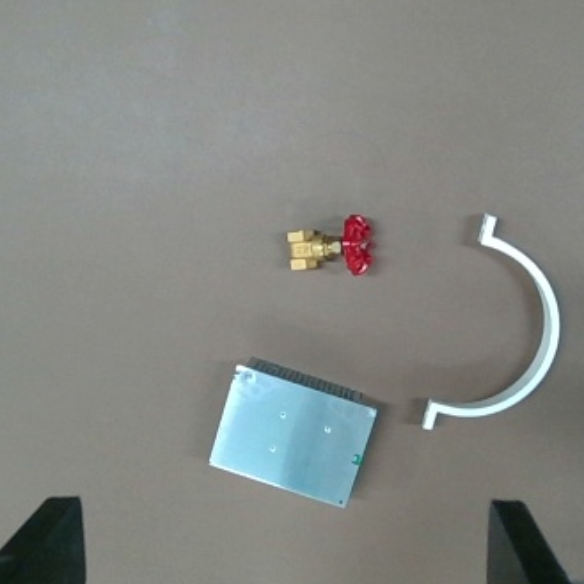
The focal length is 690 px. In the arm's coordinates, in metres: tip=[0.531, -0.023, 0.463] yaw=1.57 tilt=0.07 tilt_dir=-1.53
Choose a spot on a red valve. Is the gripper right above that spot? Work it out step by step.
Red valve: at (355, 229)
Where the gripper would land: (355, 298)
Gap right in the image ≈ 0.003 m
Gap up in the image ≈ 0.064 m
Image right, in the arm's axes = (cos(yaw), sin(yaw)) = (cos(1.57), sin(1.57)) = (0.001, 1.000)
Image up, in the arm's axes = (-sin(yaw), cos(yaw)) = (-1.000, 0.001)
Move = gap right · image right + gap up · image up = 0.003 · (0.001, 1.000) + 0.064 · (-1.000, 0.001) = (-0.064, 0.003) m
Target = tip + move = (0.531, -0.023) + (-0.064, 0.003) = (0.467, -0.020) m
Length of the move = √((-0.064)² + 0.003²) = 0.064 m
Lined up (within 0.02 m)? 0.064 ≥ 0.02, so no
